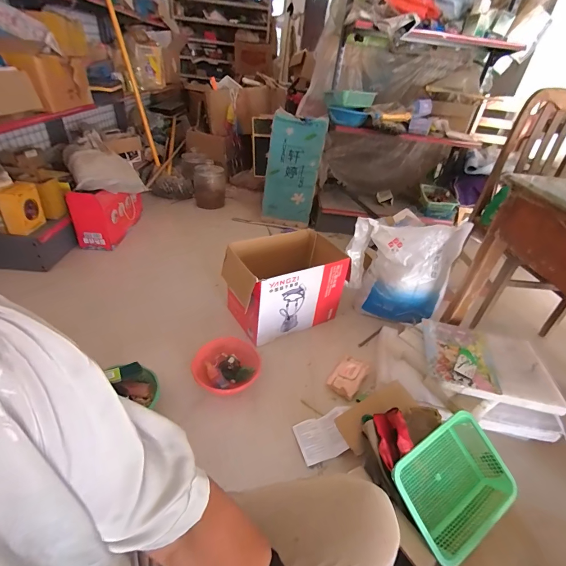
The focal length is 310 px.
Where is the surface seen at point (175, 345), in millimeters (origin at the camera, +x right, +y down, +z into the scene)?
(-525, 307, 1533)

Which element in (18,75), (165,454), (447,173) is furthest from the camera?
(447,173)

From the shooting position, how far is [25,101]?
1.38 m

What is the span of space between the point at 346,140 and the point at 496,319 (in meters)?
1.47

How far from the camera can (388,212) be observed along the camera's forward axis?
7.564 feet

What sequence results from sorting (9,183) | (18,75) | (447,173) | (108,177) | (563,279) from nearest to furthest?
(563,279), (18,75), (9,183), (108,177), (447,173)

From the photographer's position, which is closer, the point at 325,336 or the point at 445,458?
the point at 445,458

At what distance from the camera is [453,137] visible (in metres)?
2.03

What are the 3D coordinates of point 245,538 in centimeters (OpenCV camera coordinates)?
(-3.3, 22.5, 27.6)

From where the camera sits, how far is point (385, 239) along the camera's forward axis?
50.02 inches

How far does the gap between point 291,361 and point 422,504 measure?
23.66 inches

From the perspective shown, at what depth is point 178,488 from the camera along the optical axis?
252 mm

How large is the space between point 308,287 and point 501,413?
0.75 m

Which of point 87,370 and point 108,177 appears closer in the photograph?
point 87,370

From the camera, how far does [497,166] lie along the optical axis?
1535 mm

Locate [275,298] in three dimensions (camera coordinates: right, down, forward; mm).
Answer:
(-29, 56, 1155)

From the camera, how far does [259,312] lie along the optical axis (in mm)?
1176

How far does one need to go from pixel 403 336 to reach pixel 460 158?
1.87 metres

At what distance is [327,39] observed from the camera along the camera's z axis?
89.19 inches

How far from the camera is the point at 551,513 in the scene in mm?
873

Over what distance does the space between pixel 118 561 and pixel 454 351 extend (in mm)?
1069

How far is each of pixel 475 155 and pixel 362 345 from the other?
5.938 feet

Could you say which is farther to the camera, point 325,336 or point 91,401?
point 325,336
